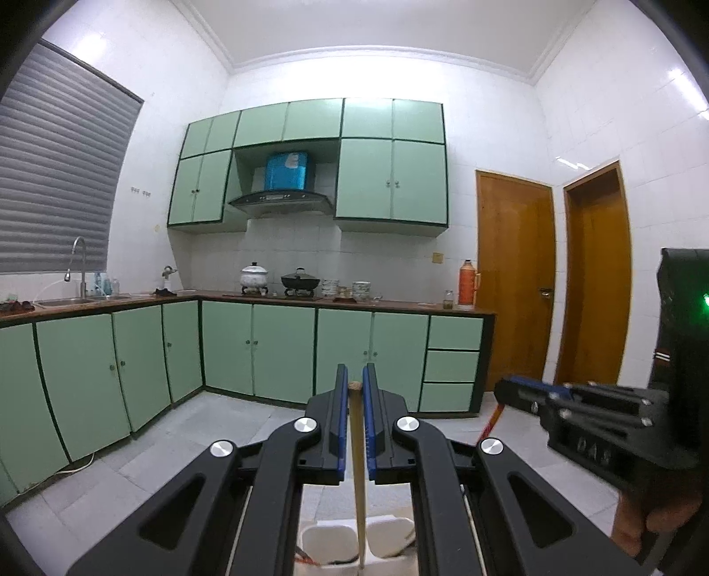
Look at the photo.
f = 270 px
what depth is the spot at 267,160 at
Measure in meters.
Answer: 2.07 m from the camera.
What is the Euclidean distance between the spot at 564,448 and the spot at 146,367 (meters)?
Answer: I get 1.78 m.
How far back from the lens is the spot at 576,208 (meters)?
Answer: I'd estimate 1.83 m.
Taking 3 m as the threshold, is the spot at 165,353 beyond it from the camera? (Y/N)
Answer: N
camera to the spot at 564,448 longer than camera to the spot at 146,367? (Y/N)
Answer: N
